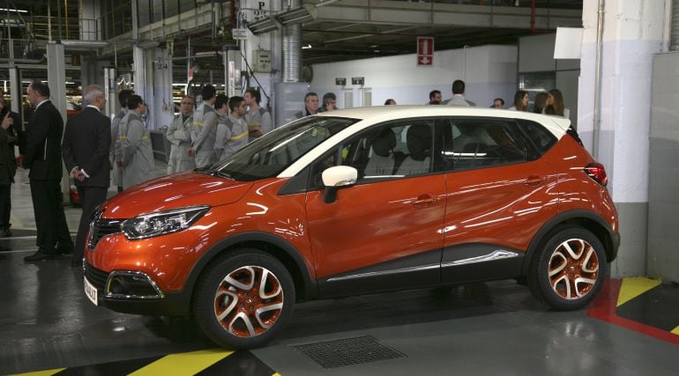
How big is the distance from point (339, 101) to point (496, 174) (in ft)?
61.0

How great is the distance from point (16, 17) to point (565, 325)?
29645 millimetres

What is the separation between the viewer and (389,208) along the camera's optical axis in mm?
5379

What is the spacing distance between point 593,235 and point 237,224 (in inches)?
117

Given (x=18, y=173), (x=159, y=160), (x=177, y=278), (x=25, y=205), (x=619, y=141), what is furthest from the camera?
(x=159, y=160)

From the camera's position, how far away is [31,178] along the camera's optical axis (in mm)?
8242

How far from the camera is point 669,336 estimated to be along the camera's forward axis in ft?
18.4

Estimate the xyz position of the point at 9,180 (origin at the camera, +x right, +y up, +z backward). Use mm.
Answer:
(-3924, 84, -9102)

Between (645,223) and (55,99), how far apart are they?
26.9ft

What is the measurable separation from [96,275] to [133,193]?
65 cm

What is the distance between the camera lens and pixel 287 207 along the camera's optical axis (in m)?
5.14

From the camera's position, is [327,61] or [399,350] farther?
[327,61]

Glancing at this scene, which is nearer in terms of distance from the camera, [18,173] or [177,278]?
[177,278]

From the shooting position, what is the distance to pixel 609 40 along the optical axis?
7297 millimetres

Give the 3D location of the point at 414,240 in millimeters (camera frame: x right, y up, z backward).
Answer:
(532, -378, -5469)

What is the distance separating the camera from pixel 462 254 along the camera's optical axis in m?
5.66

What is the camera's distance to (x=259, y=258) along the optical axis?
5.08 meters

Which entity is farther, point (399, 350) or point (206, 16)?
point (206, 16)

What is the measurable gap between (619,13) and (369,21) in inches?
376

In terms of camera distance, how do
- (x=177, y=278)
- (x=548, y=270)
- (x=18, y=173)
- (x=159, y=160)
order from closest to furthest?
(x=177, y=278) < (x=548, y=270) < (x=18, y=173) < (x=159, y=160)

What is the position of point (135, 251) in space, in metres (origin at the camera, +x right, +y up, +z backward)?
(-1.29, -0.40, -4.84)

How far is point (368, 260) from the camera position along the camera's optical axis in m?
5.36

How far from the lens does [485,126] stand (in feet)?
19.5
